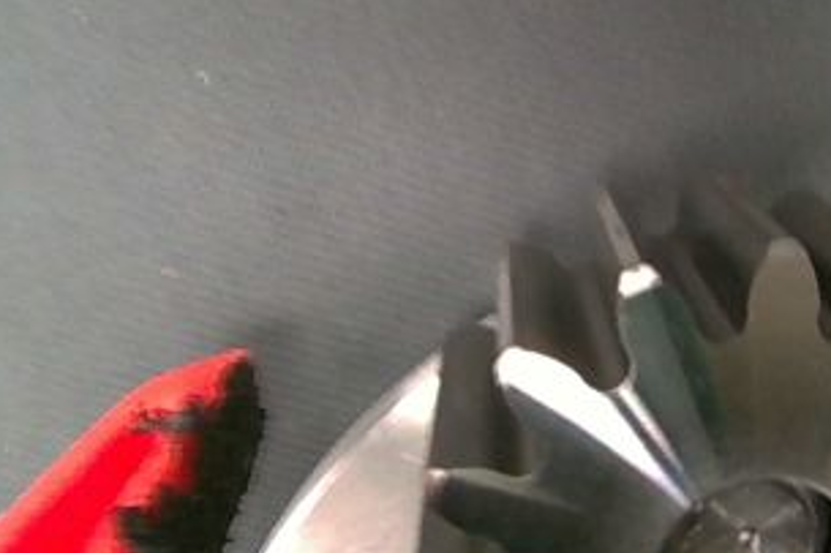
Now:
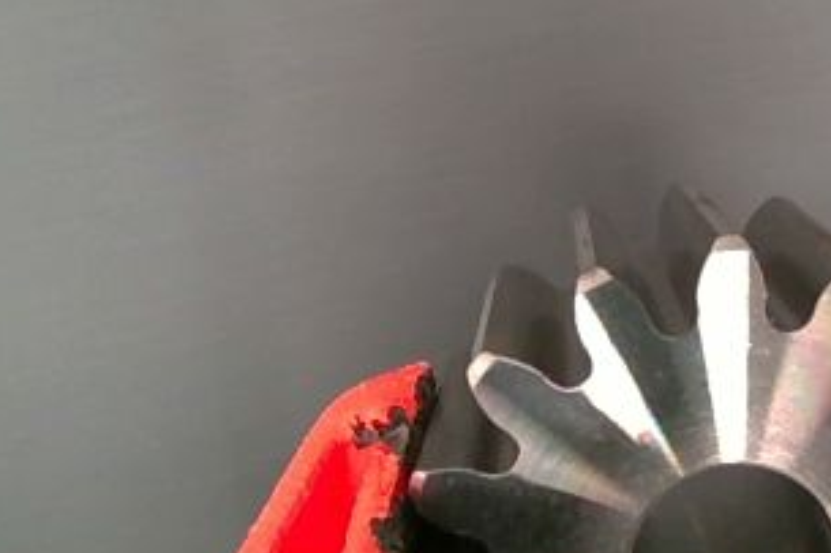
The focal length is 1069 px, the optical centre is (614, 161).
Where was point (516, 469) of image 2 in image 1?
moved
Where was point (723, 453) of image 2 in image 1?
moved
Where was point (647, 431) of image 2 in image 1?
moved
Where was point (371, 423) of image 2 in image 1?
on the gripper
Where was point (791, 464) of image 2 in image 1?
moved
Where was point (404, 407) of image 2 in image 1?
on the gripper
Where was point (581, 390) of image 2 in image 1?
moved
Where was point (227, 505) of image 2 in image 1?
out of view
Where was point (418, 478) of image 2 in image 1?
on the gripper
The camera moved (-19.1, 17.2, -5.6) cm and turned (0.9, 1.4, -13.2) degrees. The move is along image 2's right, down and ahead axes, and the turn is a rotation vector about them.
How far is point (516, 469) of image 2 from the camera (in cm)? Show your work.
Same point in image 1: it moved, so can't triangulate
Depth ≈ 7.7 cm
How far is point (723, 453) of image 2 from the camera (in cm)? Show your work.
Same point in image 1: it moved, so can't triangulate
Depth ≈ 7.8 cm
